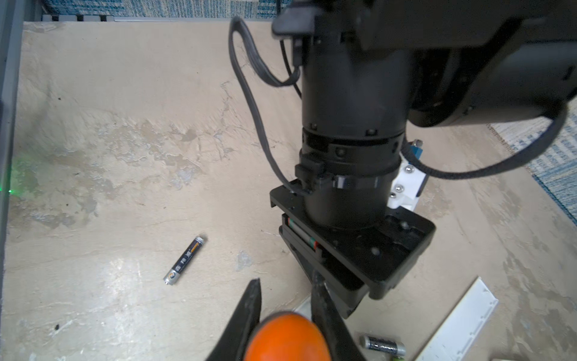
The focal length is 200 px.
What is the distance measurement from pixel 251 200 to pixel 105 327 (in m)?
0.152

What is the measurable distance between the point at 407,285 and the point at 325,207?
18.7cm

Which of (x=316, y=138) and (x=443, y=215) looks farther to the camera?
(x=443, y=215)

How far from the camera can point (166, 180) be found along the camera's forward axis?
0.220 m

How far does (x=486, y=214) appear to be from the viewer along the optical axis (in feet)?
1.003

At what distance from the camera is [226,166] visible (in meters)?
0.242

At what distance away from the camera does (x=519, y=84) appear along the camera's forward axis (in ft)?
0.290

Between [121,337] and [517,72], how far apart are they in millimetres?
286

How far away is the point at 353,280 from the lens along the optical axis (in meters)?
0.117

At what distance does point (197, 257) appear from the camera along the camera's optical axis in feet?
0.639

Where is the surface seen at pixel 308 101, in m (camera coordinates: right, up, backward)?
(0.012, 0.036, -0.103)

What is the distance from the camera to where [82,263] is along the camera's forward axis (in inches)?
6.82

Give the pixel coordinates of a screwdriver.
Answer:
[287, 339]

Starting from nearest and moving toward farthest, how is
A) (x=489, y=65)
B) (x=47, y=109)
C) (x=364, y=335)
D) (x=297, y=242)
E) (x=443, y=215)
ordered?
(x=489, y=65), (x=297, y=242), (x=364, y=335), (x=47, y=109), (x=443, y=215)

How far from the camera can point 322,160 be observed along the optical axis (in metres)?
0.108

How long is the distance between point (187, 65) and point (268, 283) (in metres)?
0.299

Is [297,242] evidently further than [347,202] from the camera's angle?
Yes

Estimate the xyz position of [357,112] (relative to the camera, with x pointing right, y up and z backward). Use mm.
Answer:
(32, 27, -90)
